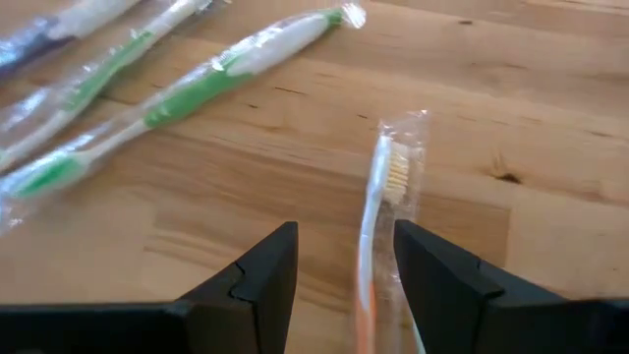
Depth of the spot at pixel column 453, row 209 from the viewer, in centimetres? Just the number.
14.1
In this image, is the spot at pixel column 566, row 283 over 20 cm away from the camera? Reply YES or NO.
NO
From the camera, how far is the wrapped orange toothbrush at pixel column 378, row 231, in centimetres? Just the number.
14.0
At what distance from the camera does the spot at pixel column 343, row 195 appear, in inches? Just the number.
5.8
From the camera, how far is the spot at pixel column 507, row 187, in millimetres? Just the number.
142
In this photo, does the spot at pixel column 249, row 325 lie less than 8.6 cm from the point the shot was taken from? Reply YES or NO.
YES
